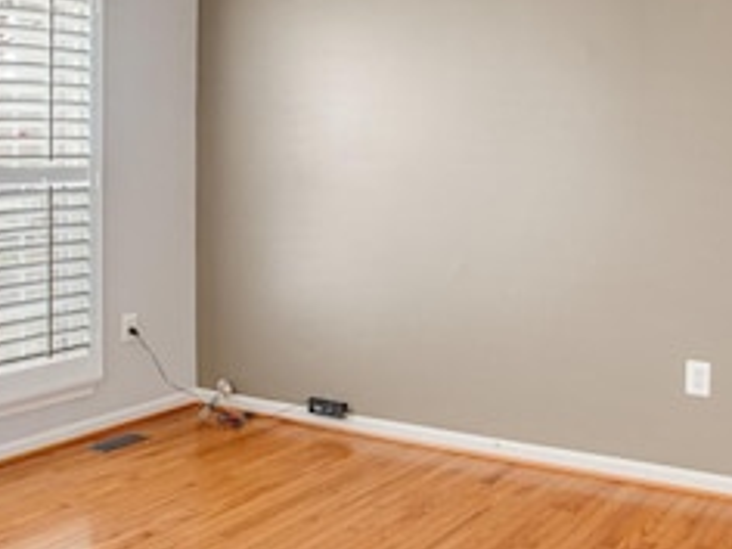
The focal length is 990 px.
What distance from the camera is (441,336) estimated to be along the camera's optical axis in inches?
163

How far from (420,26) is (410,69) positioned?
18 cm

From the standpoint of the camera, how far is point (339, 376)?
4457mm

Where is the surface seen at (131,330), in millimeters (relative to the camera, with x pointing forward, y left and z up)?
(4542, 1049, -245)

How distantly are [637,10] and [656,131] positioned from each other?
0.45m

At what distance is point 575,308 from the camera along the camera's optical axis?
3795 mm

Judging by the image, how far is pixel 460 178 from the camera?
4.04 m

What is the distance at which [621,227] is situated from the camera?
3651 millimetres

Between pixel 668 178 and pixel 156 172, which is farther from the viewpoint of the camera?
pixel 156 172

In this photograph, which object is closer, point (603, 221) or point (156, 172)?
point (603, 221)

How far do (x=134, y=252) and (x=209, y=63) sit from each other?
0.99m

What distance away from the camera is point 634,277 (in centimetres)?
364

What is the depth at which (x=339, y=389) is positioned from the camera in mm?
4463

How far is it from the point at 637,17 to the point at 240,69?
1939 mm

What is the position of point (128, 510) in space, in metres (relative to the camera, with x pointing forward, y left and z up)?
(3.51, 0.81, -0.81)

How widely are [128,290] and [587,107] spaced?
7.20ft

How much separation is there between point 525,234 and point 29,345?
2.04 metres

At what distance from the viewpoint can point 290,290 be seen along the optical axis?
15.0 ft

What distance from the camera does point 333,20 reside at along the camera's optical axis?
4.34 meters

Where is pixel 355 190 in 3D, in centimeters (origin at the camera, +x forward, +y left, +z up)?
(434, 4, 37)
